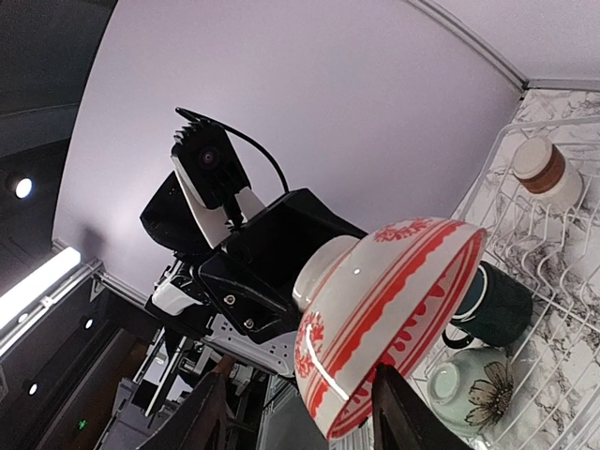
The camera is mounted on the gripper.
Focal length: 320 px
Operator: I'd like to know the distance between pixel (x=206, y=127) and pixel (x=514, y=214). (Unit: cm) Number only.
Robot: 49.1
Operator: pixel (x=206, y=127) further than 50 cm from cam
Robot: No
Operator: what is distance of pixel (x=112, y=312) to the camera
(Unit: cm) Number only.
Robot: 94.0
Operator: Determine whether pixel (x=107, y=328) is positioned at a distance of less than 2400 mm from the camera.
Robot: No
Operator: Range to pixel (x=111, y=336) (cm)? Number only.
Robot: 455.1
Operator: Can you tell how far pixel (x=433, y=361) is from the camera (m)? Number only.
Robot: 0.460
